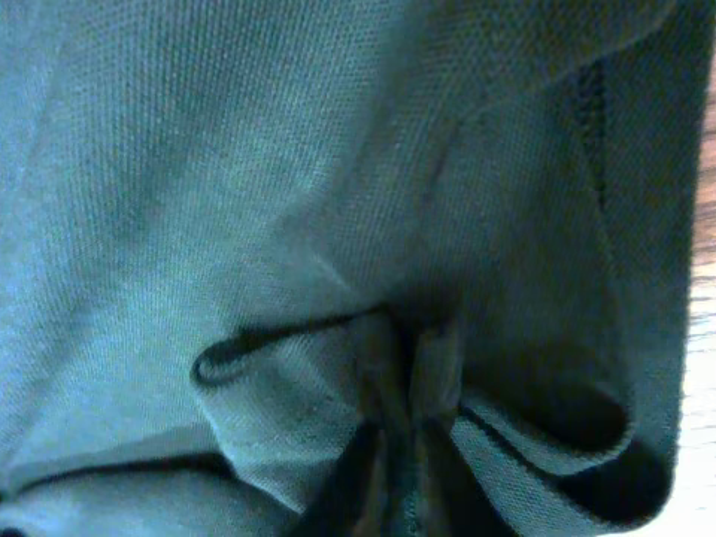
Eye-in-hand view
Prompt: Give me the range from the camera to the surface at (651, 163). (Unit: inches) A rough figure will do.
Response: About 3 in.

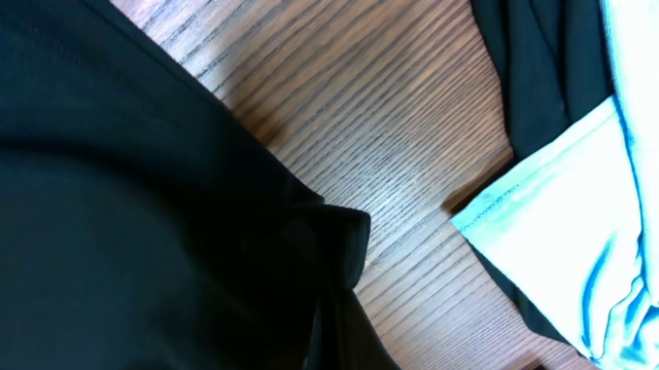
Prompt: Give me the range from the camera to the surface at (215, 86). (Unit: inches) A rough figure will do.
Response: About 6 in.

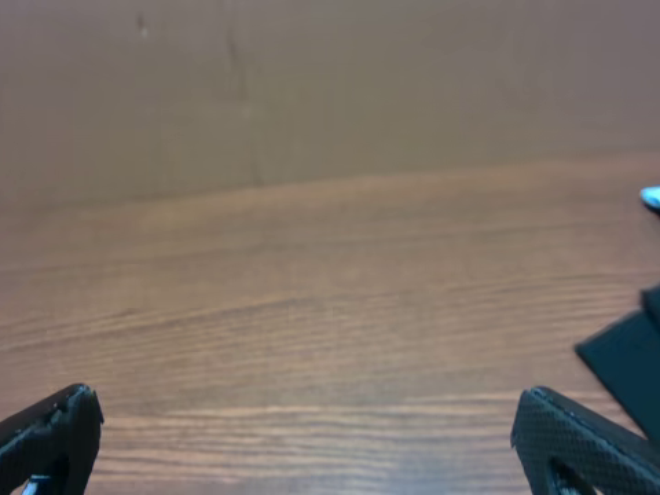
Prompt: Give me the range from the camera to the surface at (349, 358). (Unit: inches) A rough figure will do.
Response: About 14 in.

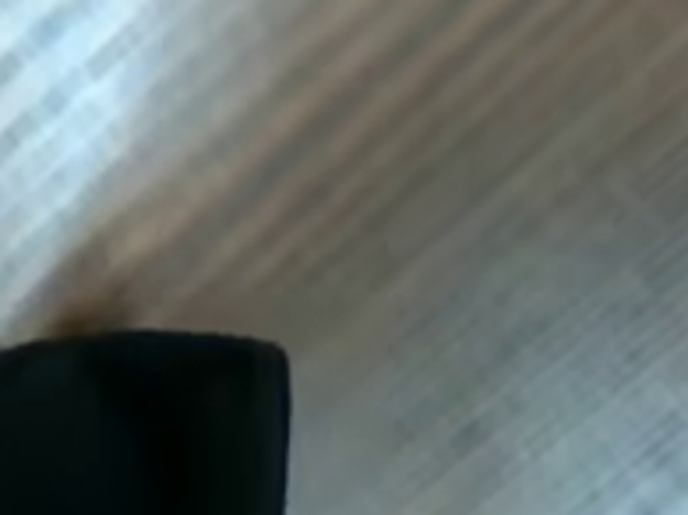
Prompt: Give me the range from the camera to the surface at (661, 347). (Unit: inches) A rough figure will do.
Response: About 8 in.

